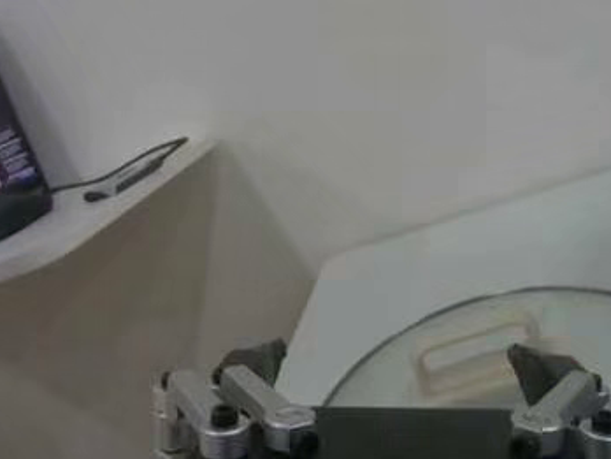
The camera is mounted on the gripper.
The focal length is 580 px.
Operator: What is the distance between the camera and point 222,113?
Robot: Maybe 75.2 cm.
Operator: Can you tell how far point 197,18 is from the camera?
Robot: About 71.5 cm from the camera.
Operator: Along the viewing direction, how far away is point 474,67?
Robot: Approximately 65.5 cm.
Operator: Guess how far point 250,162 is from the lens.
Robot: Depth: 76.7 cm.
Operator: Looking at this photo, what's the depth of point 148,81?
Robot: Around 76.1 cm.
Operator: Measure the straight-line distance from point 85,14 to point 148,81.
Robot: Best guess: 10.9 cm.
